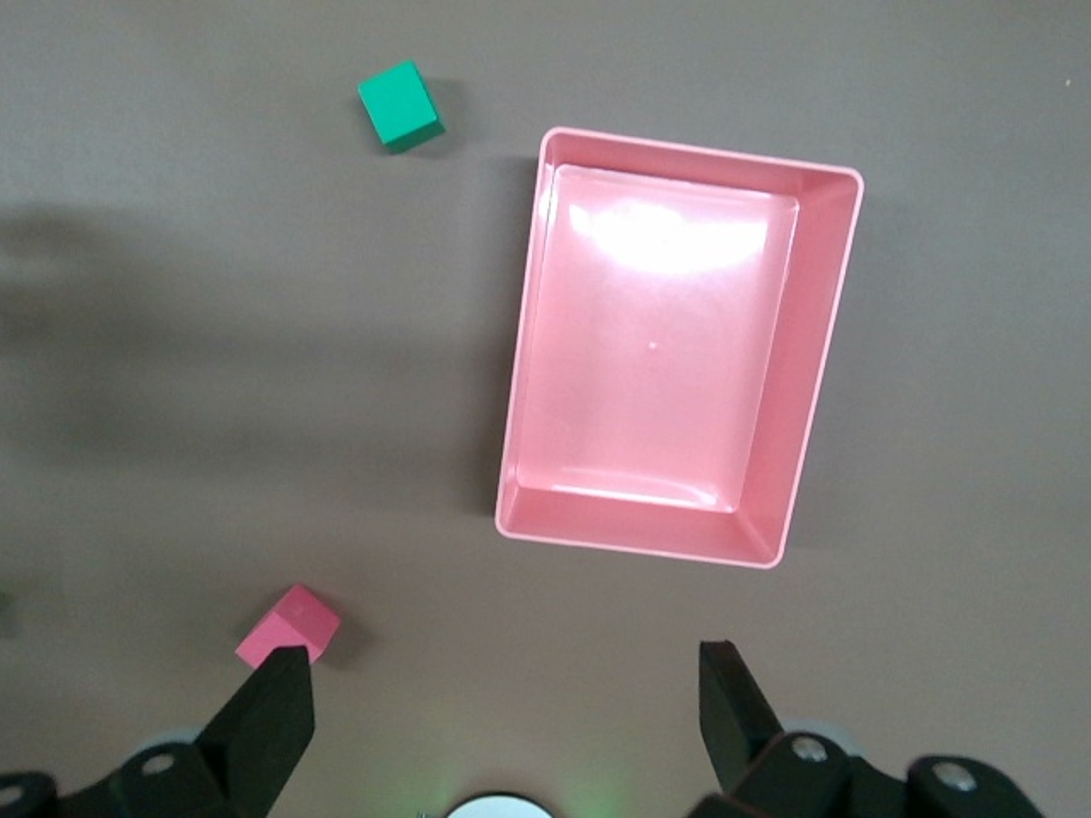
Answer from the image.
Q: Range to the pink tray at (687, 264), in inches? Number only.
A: 23.3
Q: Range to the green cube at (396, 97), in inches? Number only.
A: 20.5
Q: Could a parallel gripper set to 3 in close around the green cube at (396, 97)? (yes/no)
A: Yes.
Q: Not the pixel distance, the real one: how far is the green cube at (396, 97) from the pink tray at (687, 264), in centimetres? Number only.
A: 28.2
